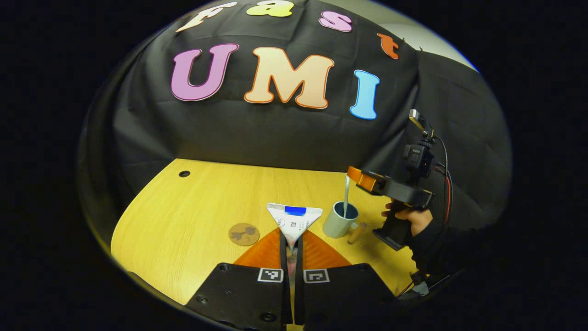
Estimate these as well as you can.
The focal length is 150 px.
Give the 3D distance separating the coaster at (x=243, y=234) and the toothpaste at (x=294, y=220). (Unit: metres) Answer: 0.308 metres.
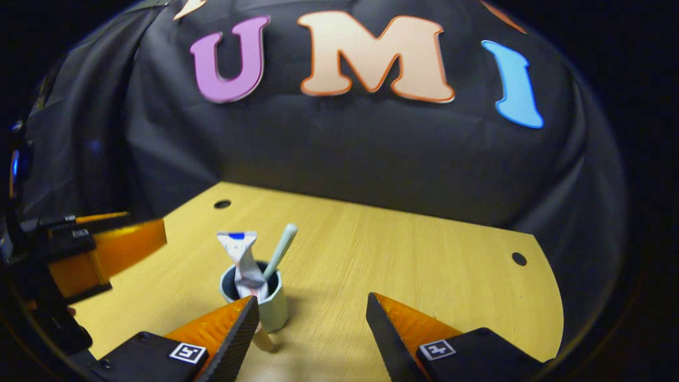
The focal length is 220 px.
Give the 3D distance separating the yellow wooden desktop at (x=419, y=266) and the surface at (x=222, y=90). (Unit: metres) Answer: 0.748 metres.
